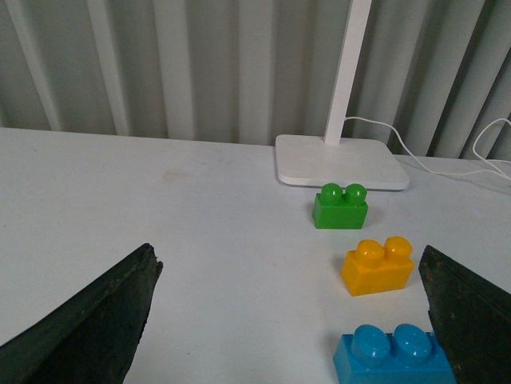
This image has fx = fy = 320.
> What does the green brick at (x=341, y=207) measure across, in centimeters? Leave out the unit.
7.0
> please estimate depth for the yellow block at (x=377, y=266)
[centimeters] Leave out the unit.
31.9
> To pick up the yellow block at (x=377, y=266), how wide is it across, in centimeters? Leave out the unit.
7.2
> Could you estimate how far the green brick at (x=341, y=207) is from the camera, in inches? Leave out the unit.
15.9
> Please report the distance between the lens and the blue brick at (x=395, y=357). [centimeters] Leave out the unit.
23.3
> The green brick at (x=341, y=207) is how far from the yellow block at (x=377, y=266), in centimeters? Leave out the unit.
10.4
